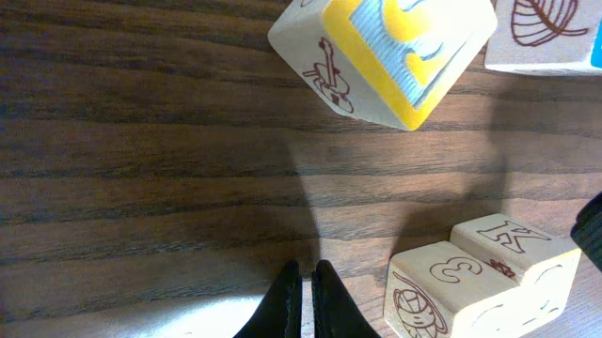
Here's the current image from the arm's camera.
- Which object has the greater depth, the point at (303, 257) or the point at (495, 209)?
A) the point at (303, 257) B) the point at (495, 209)
- B
- Is the separation between the point at (102, 222) and the camera under 10 centimeters?
A) No B) Yes
- B
- Depth to the point at (39, 112), please.
A) 1.6 centimeters B) 6.0 centimeters C) 2.5 centimeters D) 3.8 centimeters
- B
